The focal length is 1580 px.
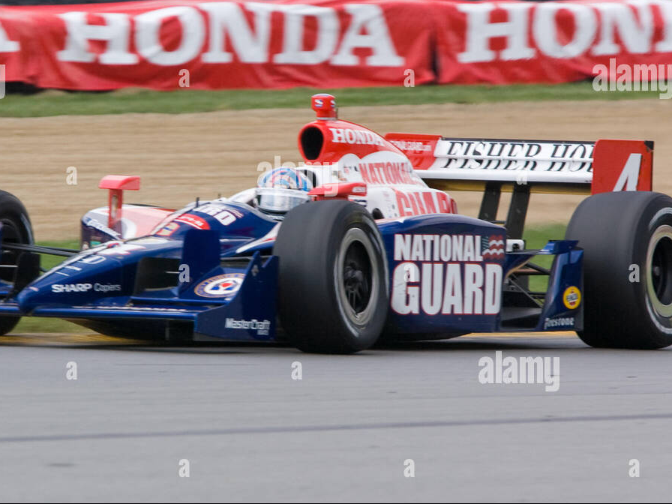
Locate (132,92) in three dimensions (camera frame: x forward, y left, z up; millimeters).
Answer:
(19245, 2497, 1954)

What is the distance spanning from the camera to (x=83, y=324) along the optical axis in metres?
7.92

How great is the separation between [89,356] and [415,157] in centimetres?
343

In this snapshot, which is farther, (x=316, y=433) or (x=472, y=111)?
(x=472, y=111)

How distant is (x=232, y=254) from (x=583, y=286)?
2.10 metres

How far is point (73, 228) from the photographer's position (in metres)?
13.9

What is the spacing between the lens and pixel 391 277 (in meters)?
8.28

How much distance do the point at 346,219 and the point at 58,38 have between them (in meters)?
11.4

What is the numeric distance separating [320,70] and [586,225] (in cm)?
1105

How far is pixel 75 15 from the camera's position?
18.4 metres

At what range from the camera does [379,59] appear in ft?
65.5

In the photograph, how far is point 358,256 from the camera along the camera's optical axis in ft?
26.3

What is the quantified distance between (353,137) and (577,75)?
1285cm

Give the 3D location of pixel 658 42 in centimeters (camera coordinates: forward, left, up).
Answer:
(2144, -437, 284)

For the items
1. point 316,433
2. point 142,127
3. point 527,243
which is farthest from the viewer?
point 142,127

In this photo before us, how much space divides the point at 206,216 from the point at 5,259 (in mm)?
1181

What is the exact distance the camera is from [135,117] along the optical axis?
18429mm

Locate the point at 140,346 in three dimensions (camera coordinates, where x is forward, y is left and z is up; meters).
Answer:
(8.36, 1.04, -0.50)

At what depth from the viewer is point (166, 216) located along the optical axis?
920 cm

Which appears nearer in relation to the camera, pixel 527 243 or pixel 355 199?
pixel 355 199

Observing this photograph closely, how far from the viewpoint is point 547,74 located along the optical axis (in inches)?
835

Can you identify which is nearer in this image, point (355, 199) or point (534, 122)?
point (355, 199)

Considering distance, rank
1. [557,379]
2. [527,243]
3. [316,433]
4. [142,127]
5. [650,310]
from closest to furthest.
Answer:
[316,433], [557,379], [650,310], [527,243], [142,127]
